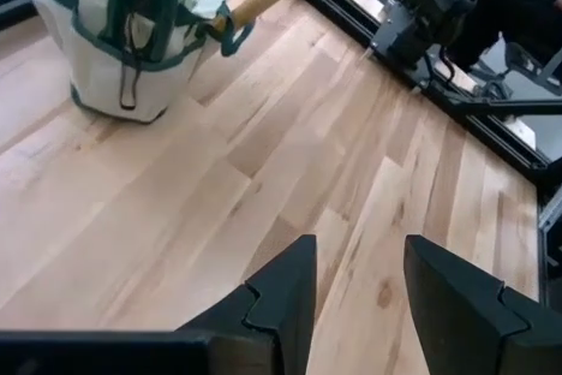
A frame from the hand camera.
[request] Which side should I shove the bag at x=132, y=35 from, left or right, so it slides out of the frame across the closer side edge?
[reply] right
[request] To get the bag at x=132, y=35 out of the picture by the shortest sideways route, do I slide it left or right?
[reply] left
